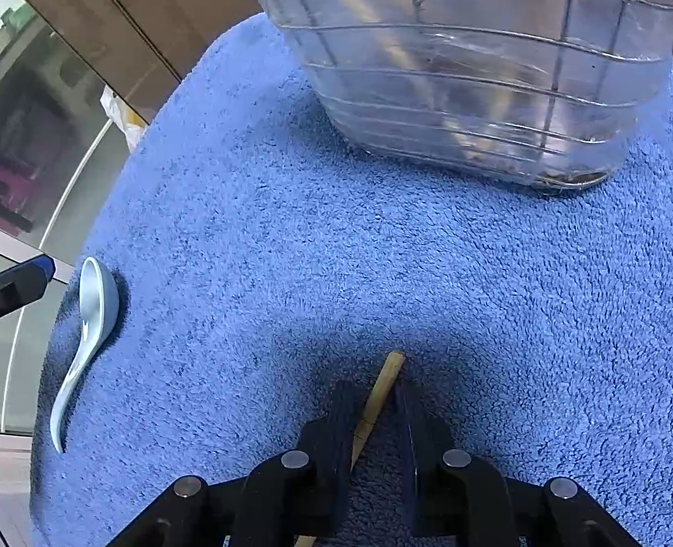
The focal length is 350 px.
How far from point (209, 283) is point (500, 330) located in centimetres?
21.4

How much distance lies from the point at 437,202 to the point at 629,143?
0.138 meters

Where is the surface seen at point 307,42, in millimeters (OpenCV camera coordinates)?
(-19, -126, 160)

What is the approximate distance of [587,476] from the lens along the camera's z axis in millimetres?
138

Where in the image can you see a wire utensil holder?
[480,84]

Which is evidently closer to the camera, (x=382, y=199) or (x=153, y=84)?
(x=382, y=199)

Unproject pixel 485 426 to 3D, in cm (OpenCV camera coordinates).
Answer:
(8.3, 8.6, 17.1)

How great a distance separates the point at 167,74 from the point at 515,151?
19.56 inches

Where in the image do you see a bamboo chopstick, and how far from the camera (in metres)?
[386, 375], 0.194 metres

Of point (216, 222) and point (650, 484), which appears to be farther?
point (216, 222)

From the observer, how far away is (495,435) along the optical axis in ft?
0.550

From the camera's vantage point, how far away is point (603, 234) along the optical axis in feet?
0.594

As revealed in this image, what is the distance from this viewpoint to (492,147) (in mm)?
184

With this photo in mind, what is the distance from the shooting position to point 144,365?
26.5 cm

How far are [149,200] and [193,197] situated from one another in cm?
7.1

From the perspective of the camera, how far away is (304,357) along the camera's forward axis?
220 mm

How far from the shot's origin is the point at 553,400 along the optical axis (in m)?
0.163

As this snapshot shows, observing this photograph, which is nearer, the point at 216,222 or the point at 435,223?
the point at 435,223

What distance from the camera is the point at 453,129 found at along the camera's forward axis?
18.4cm
